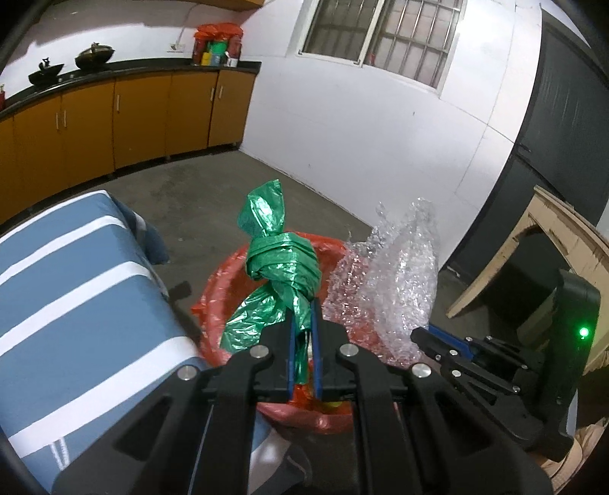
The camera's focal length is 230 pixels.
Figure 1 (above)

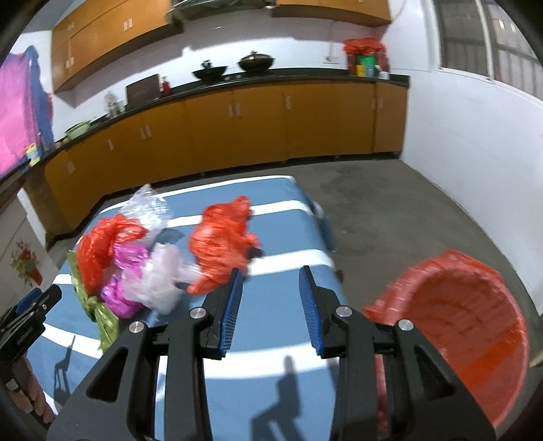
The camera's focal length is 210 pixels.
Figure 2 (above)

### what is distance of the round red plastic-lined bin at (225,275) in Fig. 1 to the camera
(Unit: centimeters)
27.2 cm

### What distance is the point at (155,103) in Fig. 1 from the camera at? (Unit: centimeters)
108.9 cm

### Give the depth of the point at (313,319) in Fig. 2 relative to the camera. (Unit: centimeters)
7.9 cm

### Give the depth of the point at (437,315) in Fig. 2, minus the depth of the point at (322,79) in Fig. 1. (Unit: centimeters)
-101.0 cm

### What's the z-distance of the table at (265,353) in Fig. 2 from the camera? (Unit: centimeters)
17.7 cm

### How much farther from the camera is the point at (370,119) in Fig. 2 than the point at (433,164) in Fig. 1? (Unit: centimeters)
39.8 cm

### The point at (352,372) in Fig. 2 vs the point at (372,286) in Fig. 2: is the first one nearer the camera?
Yep

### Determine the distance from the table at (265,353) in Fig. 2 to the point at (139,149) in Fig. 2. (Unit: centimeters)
183.6 cm

